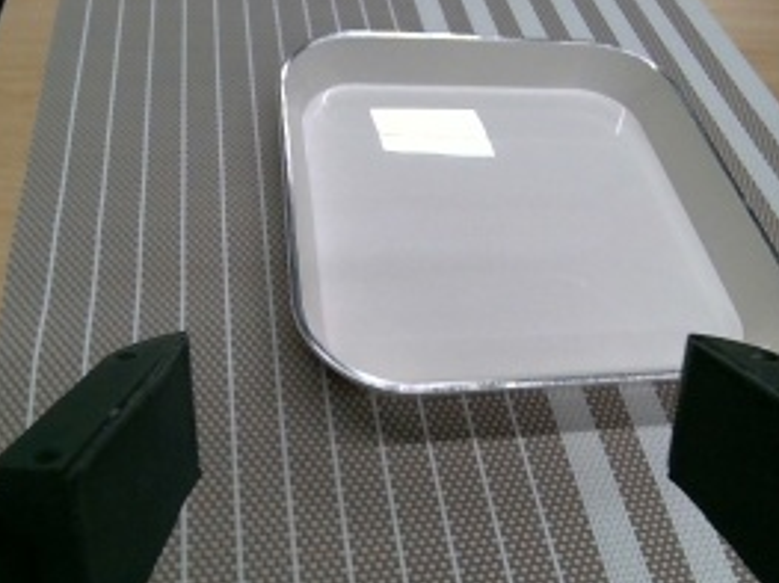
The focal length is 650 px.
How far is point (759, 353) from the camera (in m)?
0.09
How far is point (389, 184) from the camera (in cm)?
22.4
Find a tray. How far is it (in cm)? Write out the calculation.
Pixel: (519, 202)
Edge pixels: (291, 218), (735, 195)
Apparent span = √((735 − 291)² + (218 − 195)²) = 445 px
Real span ≈ 15.0 cm
Depth = focal length × real span / apparent span = 650 × 15.0 / 445 = 21.9 cm
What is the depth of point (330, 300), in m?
0.20
